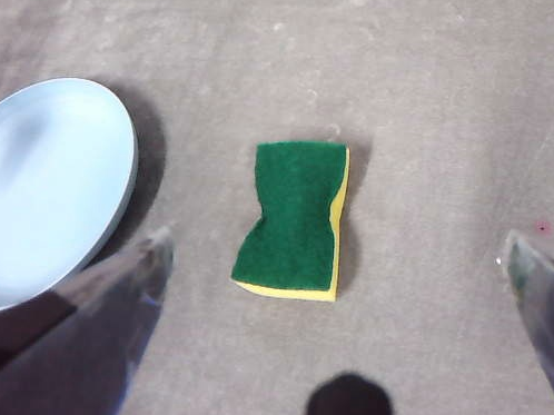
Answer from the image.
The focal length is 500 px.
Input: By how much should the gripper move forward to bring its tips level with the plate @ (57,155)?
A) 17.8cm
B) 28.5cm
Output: B
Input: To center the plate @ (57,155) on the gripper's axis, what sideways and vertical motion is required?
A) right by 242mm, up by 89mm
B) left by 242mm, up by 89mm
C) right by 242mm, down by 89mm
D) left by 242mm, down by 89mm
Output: D
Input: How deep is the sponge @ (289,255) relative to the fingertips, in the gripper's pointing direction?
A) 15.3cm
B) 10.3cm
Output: A
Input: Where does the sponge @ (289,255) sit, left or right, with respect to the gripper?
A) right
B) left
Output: B
